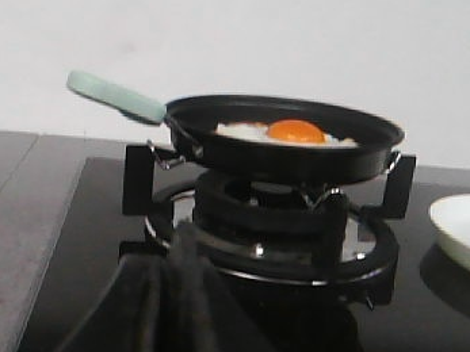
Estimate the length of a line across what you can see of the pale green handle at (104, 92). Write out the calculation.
Actual span: about 6.4 cm
Endpoints: (68, 77), (164, 117)
Span in pixels = sqrt((164 - 68)^2 + (117 - 77)^2) = 104 px
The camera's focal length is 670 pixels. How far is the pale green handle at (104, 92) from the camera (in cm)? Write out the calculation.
Distance = focal length * actual span / span in pixels = 670 * 6.4 / 104 = 41.2 cm
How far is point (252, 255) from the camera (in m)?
0.424
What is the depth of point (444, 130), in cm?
74.7
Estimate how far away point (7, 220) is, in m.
0.483
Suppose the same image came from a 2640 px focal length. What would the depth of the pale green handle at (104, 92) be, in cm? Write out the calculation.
Distance = focal length * actual span / span in pixels = 2640 * 6.4 / 104 = 162.5 cm
